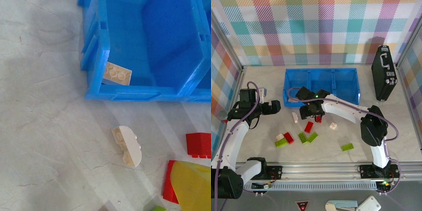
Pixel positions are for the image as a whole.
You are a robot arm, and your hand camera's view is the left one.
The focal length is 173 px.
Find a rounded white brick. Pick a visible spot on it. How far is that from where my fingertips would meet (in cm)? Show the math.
Where the fingertips would meet: at (84, 171), depth ≈ 9.3 cm
Rounded white brick: at (127, 145), depth ≈ 25.6 cm
Ahead = object depth − fingertip depth = 25.6 − 9.3 = 16.3 cm
Right of the fingertips ≈ 6.6 cm
Down from the fingertips ≈ 2.4 cm
Total distance = √(ahead² + right² + down²) = √(16.3² + 6.6² + 2.4²) = 17.7 cm
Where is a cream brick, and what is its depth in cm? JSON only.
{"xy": [117, 73], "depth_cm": 28.8}
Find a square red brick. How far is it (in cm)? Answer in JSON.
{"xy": [201, 144], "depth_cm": 28.8}
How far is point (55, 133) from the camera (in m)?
0.267
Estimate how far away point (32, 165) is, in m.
0.249
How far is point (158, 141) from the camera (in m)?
0.305
